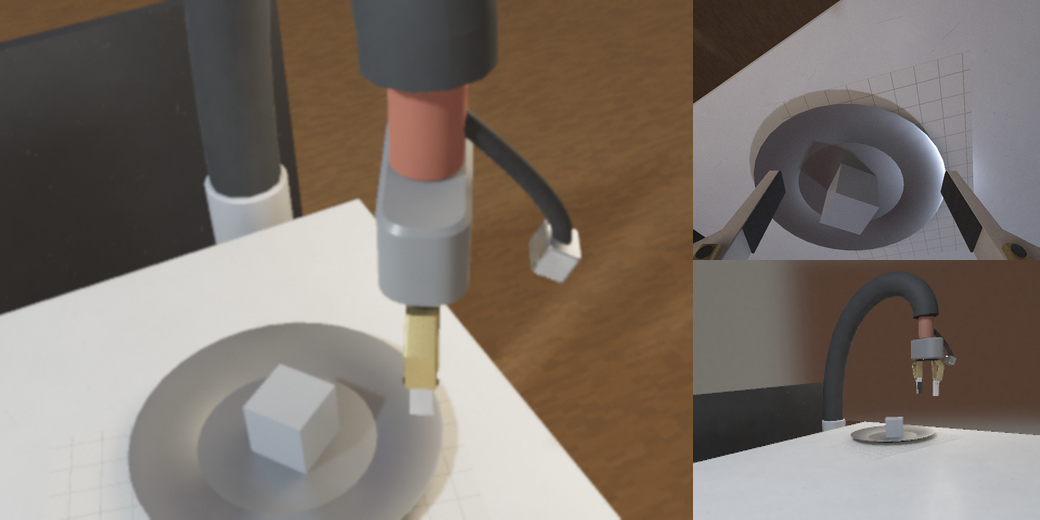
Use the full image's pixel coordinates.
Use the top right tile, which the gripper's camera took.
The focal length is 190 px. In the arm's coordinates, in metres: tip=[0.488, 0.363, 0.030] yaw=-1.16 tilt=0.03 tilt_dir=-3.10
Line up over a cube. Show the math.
Cube: at (850, 199)
Going straight down, the gripper lands at: (865, 113)
Offset right in the image ≈ -0.014 m
Offset up in the image ≈ -0.084 m
Image right, in the arm's axes = (cos(yaw), sin(yaw)) = (cos(-1.16), sin(-1.16)) = (0.399, -0.917)
Image up, in the arm's axes = (-sin(yaw), cos(yaw)) = (0.917, 0.399)
Move = offset right * image right + offset up * image up = -0.014 * (0.399, -0.917) + (-0.084) * (0.917, 0.399) = (-0.083, -0.021) m
Goal = tip + move = (0.488, 0.363) + (-0.083, -0.021) = (0.405, 0.342) m
Distance to move = sqrt((-0.083)^2 + (-0.021)^2) = 0.086 m
Lined up before moving (within 0.02 m)? 0.086 >= 0.02, so no
